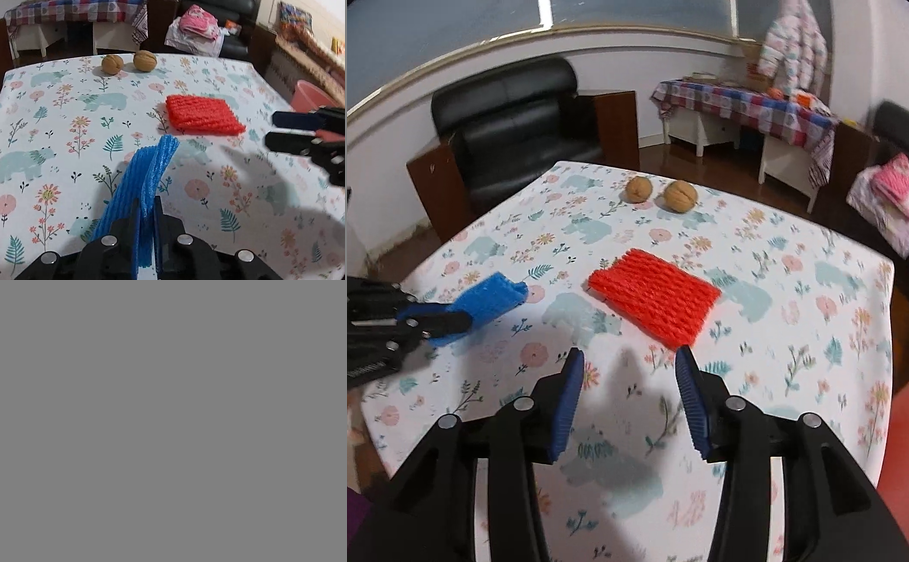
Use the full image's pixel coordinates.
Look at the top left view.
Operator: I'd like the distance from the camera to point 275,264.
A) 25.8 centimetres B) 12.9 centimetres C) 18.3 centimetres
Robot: B)
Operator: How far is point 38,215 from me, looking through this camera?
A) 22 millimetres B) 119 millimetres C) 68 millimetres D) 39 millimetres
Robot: B)
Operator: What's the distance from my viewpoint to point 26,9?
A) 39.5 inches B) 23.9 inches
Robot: A)
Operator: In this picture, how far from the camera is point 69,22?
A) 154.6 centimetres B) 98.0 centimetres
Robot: A)
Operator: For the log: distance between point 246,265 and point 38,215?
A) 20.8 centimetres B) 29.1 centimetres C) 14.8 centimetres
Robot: C)
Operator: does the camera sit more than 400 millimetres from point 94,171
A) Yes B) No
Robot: B)
